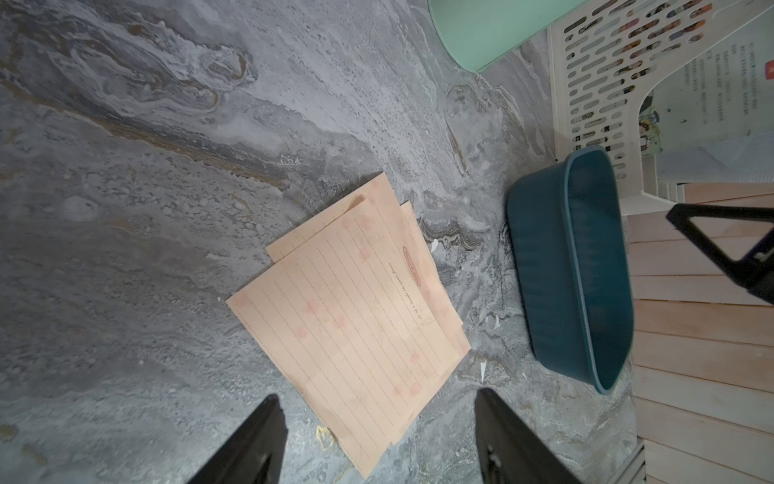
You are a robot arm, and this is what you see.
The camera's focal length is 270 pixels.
Ignore everything else; how wide is the tan lined sheet at (340, 318)?
approx. 10.8 cm
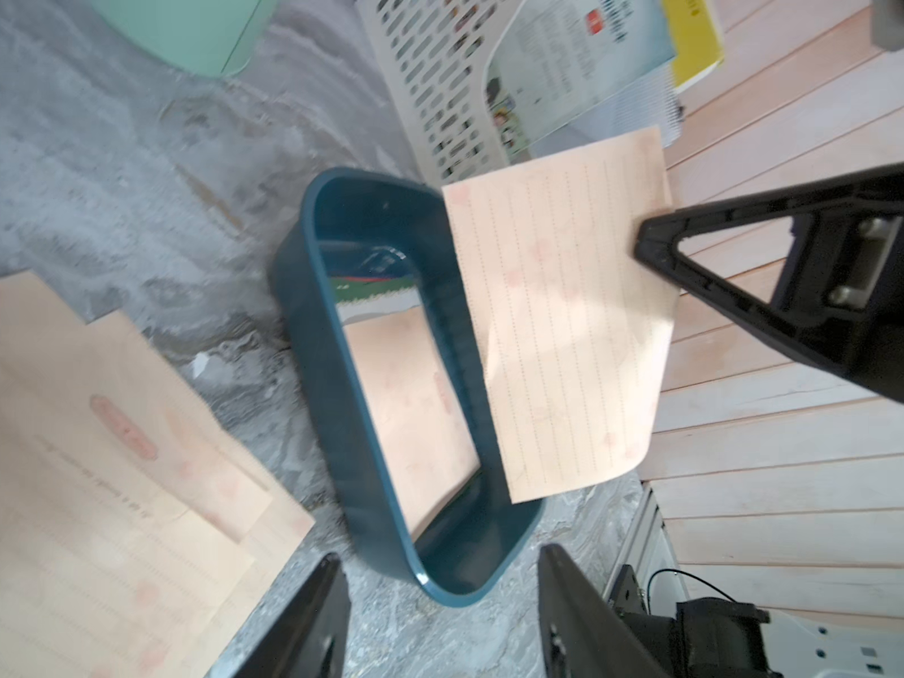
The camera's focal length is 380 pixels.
Ignore everything else; how wide is the tan stationery paper at (572, 312)?
approx. 8.7 cm
